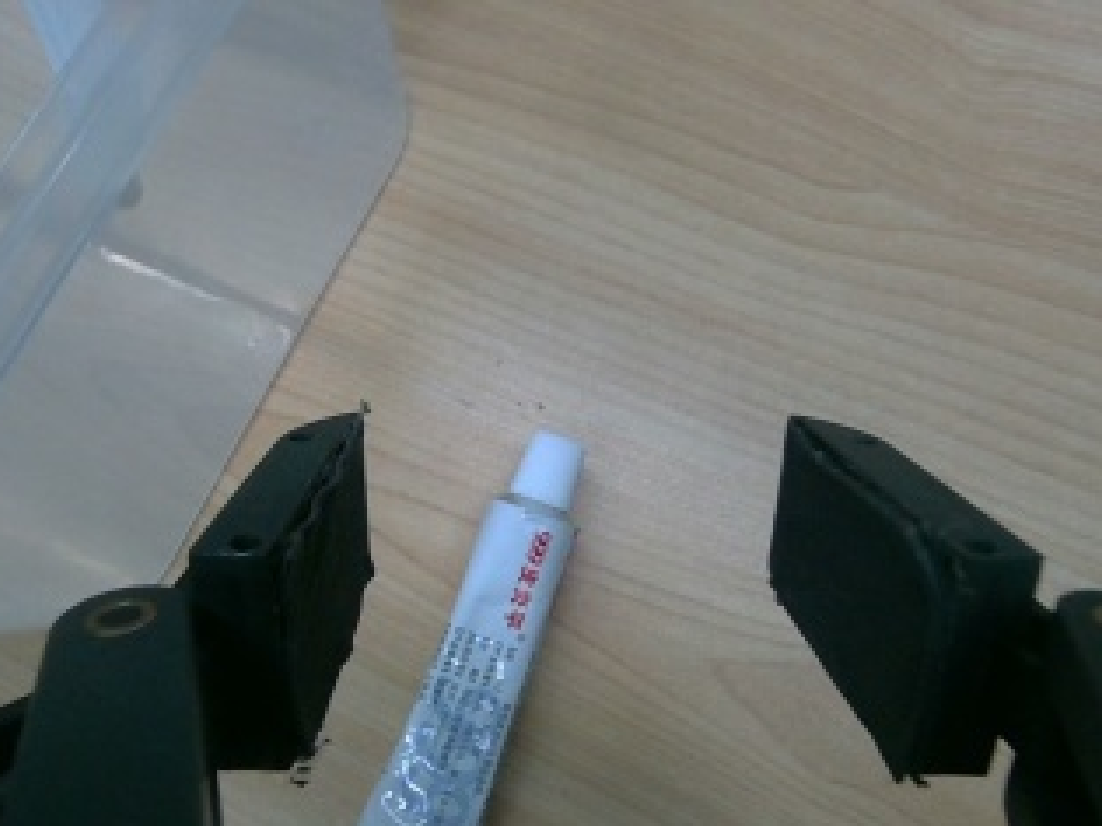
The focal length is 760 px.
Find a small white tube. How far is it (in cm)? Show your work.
Position in the image: (428, 803)
Edges: (445, 632), (529, 666)
Apparent size = sqrt((529 - 445)^2 + (666 - 632)^2) = 91 px
True size: about 2.0 cm
Depth = focal length * true size / apparent size = 760 * 2.0 / 91 = 16.7 cm
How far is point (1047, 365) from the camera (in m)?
0.191
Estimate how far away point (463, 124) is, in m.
0.215
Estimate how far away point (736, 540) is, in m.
0.185
